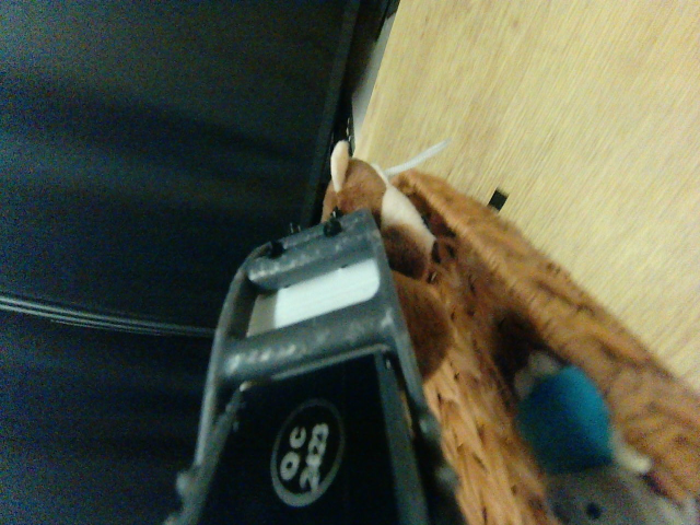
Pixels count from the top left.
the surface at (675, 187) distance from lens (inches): 4.8
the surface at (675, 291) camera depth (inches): 4.7
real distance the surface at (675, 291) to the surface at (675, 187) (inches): 1.7
